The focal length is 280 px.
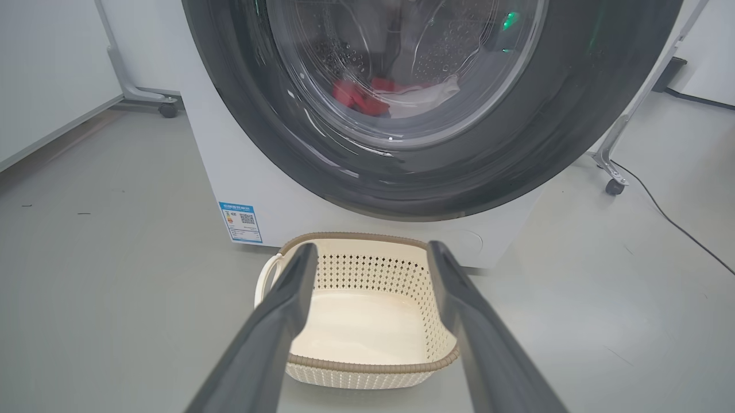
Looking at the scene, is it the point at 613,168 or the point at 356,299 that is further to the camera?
the point at 613,168

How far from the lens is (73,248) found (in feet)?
1.73

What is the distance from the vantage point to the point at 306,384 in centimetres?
40.1

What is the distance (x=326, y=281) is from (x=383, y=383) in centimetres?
19.1

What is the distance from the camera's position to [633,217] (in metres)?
0.76

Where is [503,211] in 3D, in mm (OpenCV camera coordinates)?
(214, -11, 451)

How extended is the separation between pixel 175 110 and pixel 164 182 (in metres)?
0.39

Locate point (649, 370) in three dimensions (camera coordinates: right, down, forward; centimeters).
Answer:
(46.6, 25.5, 44.4)

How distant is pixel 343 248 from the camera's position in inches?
17.36

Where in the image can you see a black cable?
[668,219]

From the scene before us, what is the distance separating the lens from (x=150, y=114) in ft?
3.12

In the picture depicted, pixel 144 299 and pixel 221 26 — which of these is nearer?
pixel 221 26

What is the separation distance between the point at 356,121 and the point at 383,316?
0.32m

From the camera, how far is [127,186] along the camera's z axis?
0.68 meters

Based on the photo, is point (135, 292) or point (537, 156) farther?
point (135, 292)

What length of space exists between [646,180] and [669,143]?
52.8 centimetres

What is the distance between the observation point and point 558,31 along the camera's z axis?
0.28 metres

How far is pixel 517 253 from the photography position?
0.62 metres

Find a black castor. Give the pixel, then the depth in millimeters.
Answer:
(167, 108), 918 millimeters
